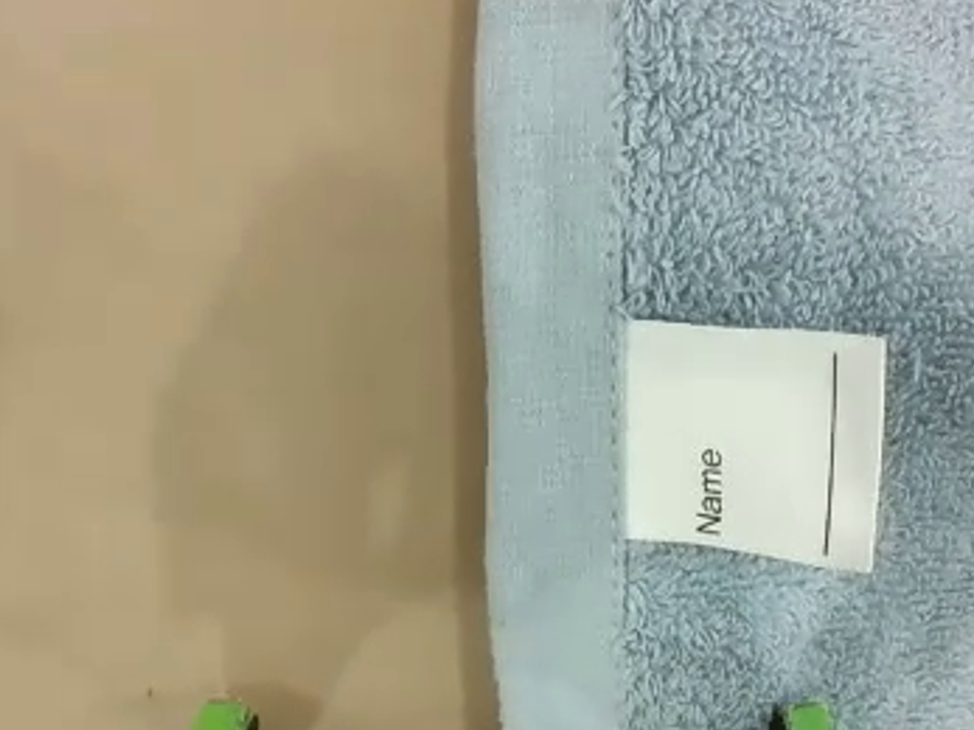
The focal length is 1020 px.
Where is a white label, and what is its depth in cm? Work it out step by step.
Position in the image: (756, 447)
Edges: (622, 438), (880, 454)
Size in pixels = sqrt((880 - 622)**2 + (454 - 438)**2) = 258 px
Physical size ~ 3.6 cm
Distance from the camera = focal length * physical size / size in pixels = 1020 * 3.6 / 258 = 14.2 cm
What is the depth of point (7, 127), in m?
0.121
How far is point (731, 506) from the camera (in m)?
0.137
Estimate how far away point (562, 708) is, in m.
0.146
